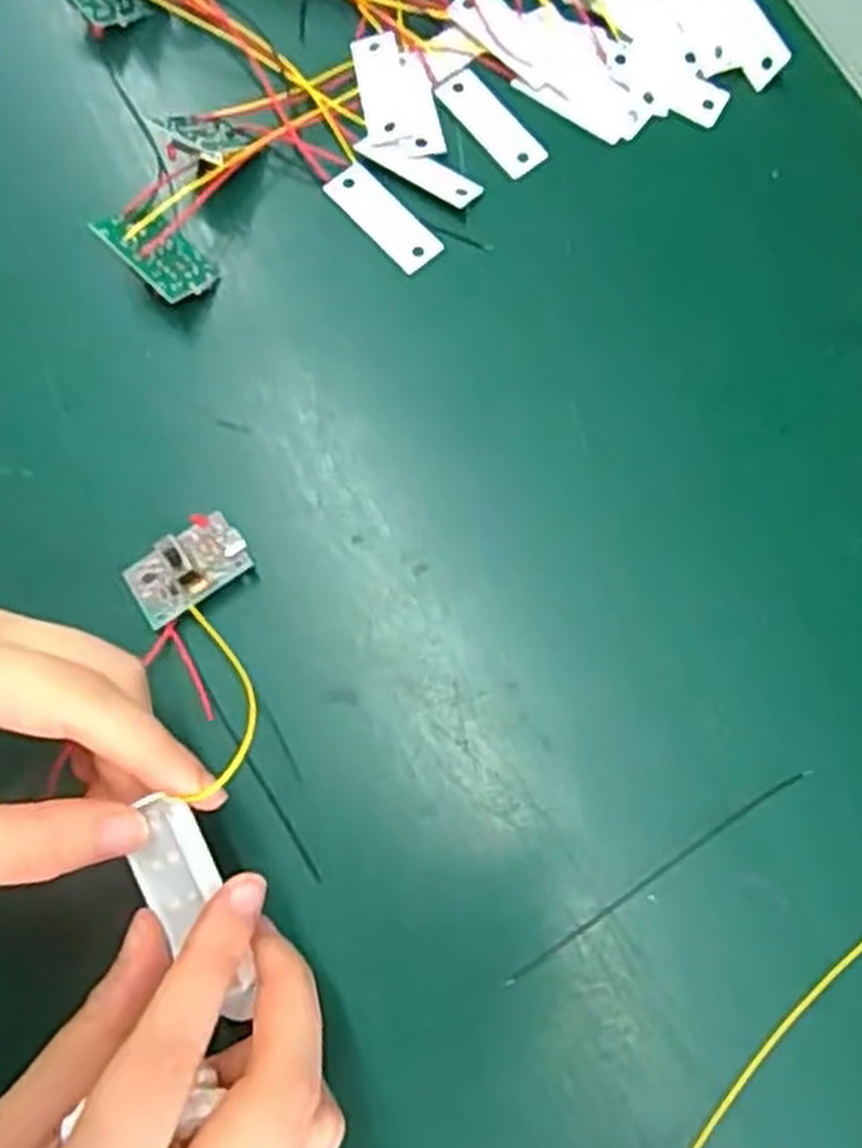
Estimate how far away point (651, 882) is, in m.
0.27
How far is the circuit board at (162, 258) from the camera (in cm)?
31.5
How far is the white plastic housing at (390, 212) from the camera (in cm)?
33.3
